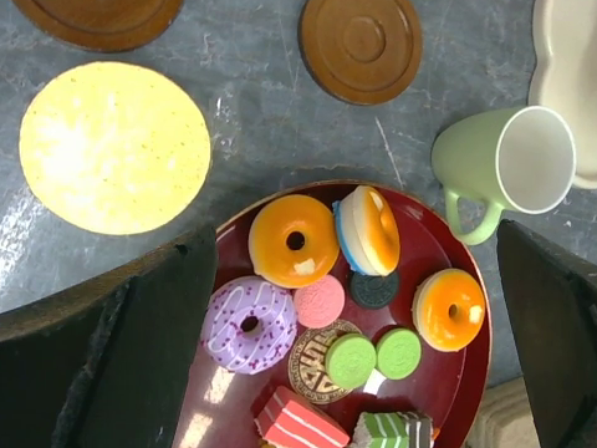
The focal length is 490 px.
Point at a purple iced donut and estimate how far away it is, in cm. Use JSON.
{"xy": [248, 335], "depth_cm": 35.3}
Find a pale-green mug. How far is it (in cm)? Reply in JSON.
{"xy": [524, 146], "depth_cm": 41.4}
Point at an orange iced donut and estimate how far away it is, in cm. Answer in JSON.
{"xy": [295, 248], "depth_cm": 36.4}
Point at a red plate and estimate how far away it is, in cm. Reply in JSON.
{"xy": [214, 437], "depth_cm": 36.4}
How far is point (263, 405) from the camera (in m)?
0.378
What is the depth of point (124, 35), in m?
0.326
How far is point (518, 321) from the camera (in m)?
0.129
